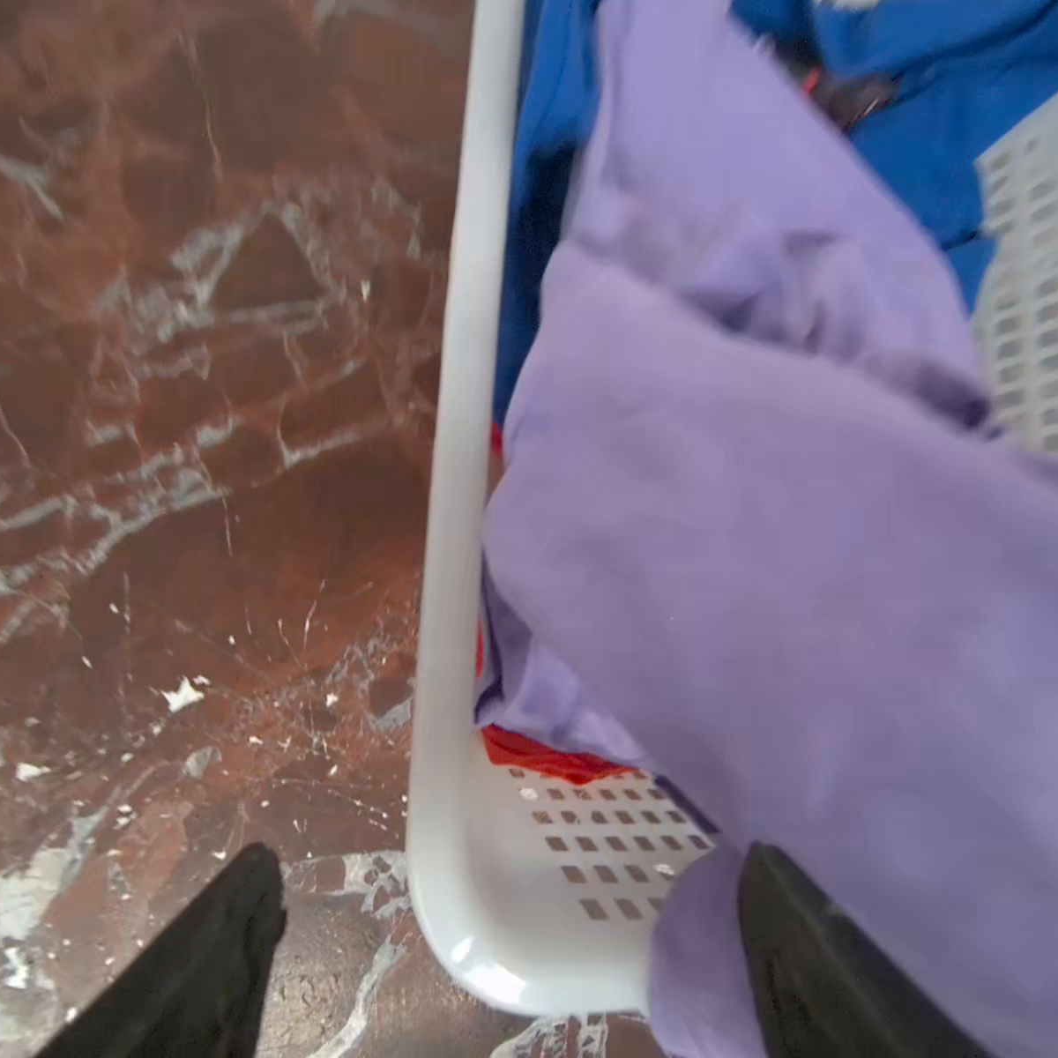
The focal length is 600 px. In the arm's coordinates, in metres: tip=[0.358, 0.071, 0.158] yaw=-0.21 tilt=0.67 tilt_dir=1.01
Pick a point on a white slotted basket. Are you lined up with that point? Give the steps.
White slotted basket: pixel (458, 459)
Going straight down, the gripper lands at: (443, 797)
Gap right in the picture: about 0.002 m
Gap up in the picture: about 0.074 m
Picture right, in the arm's axes = (cos(yaw), sin(yaw)) = (cos(-0.21), sin(-0.21)) = (0.978, -0.208)
Picture up, in the arm's axes = (-sin(yaw), cos(yaw)) = (0.208, 0.978)
Move = gap right * picture right + gap up * picture up = 0.002 * (0.978, -0.208) + 0.074 * (0.208, 0.978) = (0.017, 0.072) m
Target = tip + move = (0.358, 0.071) + (0.017, 0.072) = (0.375, 0.143) m
Distance to move = sqrt(0.017^2 + 0.072^2) = 0.074 m
Lined up (within 0.02 m)? 0.074 >= 0.02, so no
